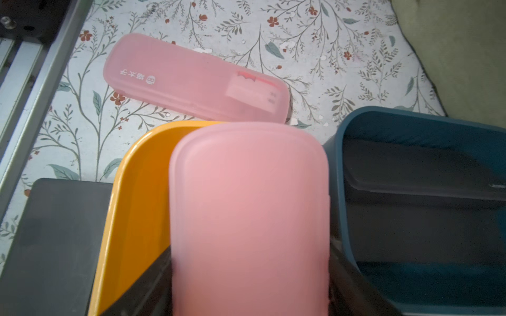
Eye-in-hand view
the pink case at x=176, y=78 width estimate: 0.08 metres
